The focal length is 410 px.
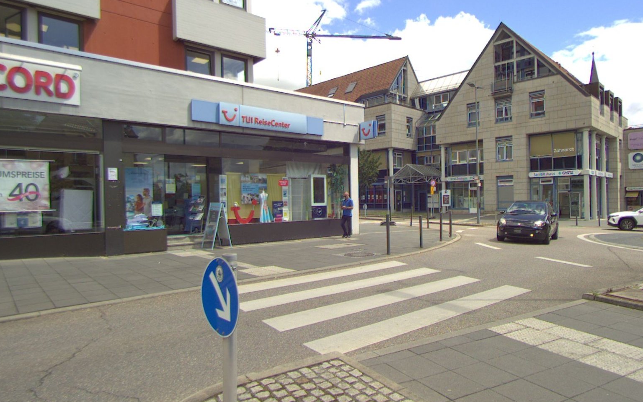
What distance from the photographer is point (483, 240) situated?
13.9 meters

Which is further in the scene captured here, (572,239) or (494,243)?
(572,239)

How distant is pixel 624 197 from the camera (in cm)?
4052

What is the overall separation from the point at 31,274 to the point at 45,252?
2451 millimetres

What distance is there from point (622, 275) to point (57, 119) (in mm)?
13697

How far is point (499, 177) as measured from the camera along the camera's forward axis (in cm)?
3659

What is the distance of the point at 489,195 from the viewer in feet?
121

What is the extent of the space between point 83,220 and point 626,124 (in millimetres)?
47018

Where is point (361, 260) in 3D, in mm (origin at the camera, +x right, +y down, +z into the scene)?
(932, 1307, 9508)

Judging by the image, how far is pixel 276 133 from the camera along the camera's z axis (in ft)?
46.3

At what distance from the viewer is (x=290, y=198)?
623 inches

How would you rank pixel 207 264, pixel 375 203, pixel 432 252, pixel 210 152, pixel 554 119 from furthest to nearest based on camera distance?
pixel 375 203
pixel 554 119
pixel 210 152
pixel 432 252
pixel 207 264

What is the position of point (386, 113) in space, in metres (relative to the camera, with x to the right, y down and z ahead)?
(6.73, -8.66, 42.36)

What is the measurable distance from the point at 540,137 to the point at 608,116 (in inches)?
336

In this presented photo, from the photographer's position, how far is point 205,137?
1363 cm

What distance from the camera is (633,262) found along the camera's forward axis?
374 inches

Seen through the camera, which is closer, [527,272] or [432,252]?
[527,272]

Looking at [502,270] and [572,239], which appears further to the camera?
[572,239]

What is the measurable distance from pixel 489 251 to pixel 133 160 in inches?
505

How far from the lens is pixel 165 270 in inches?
336

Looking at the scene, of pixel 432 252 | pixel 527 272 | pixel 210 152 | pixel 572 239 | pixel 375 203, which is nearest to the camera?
pixel 527 272

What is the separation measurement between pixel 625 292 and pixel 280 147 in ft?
38.1

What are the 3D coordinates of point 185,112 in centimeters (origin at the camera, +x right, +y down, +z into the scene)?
(-395, -248, 1211)
